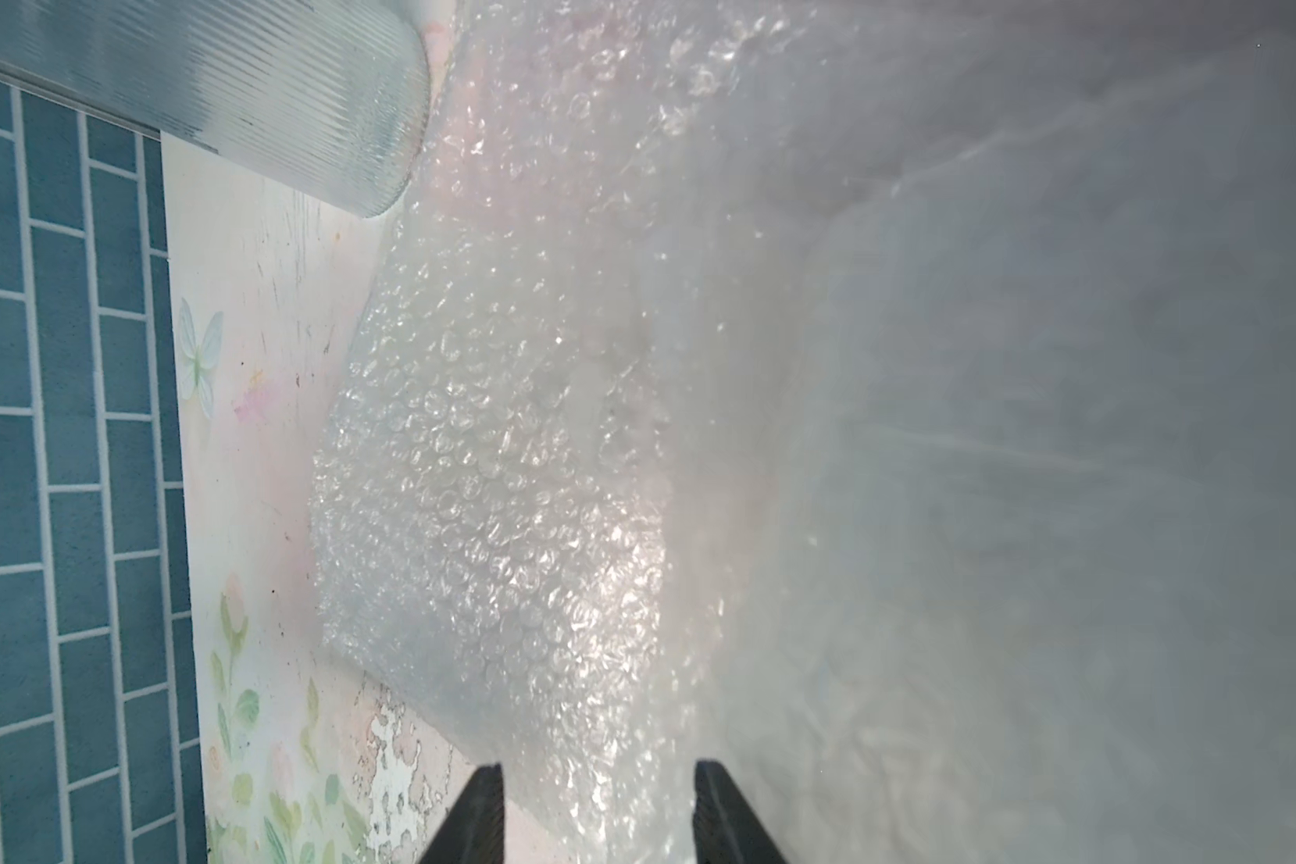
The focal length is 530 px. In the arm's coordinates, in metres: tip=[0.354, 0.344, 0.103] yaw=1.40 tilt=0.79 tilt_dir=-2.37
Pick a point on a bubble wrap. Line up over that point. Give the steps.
Bubble wrap: at (940, 590)
Spot straight below the gripper: (763, 656)
Offset right in the image ≈ 0.044 m
Offset up in the image ≈ 0.025 m
Image right, in the arm's axes = (cos(yaw), sin(yaw)) = (cos(1.40), sin(1.40)) = (0.170, 0.985)
Image up, in the arm's axes = (-sin(yaw), cos(yaw)) = (-0.985, 0.170)
Move = offset right · image right + offset up · image up = 0.044 · (0.170, 0.985) + 0.025 · (-0.985, 0.170) = (-0.017, 0.048) m
New position = tip + move = (0.354, 0.344) + (-0.017, 0.048) = (0.337, 0.392) m
Distance to move = √((-0.017)² + 0.048²) = 0.051 m
Lined up before moving (within 0.02 m)? 0.051 ≥ 0.02, so no
